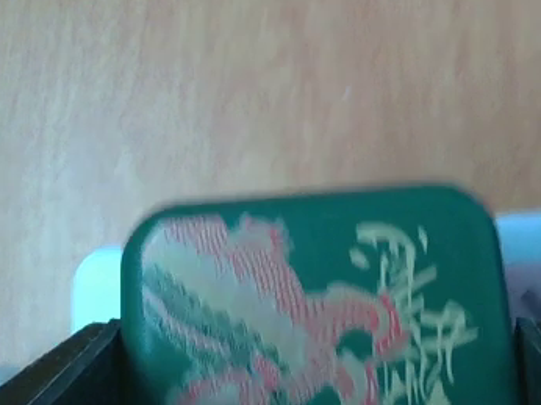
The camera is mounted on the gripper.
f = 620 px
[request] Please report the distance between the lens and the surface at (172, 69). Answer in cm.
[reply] 19.5 centimetres
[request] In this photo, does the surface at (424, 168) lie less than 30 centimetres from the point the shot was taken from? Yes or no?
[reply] yes
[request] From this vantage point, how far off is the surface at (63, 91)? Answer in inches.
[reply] 7.8 inches
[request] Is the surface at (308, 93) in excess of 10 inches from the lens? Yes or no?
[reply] no
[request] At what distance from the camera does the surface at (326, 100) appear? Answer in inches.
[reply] 7.3 inches
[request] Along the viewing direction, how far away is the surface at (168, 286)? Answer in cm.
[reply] 9.0 centimetres
